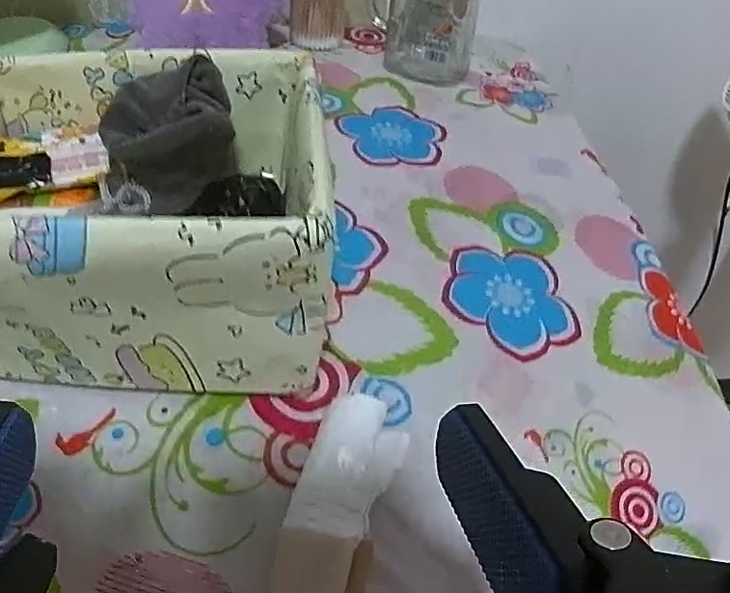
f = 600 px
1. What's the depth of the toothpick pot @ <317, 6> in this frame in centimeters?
50.8 centimetres
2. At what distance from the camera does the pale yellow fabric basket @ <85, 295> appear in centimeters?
19.5 centimetres
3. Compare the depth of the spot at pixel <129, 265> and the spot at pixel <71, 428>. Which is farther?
The spot at pixel <71, 428>
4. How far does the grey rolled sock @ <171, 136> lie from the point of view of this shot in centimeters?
24.2 centimetres
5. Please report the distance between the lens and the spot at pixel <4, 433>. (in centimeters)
9.1 centimetres
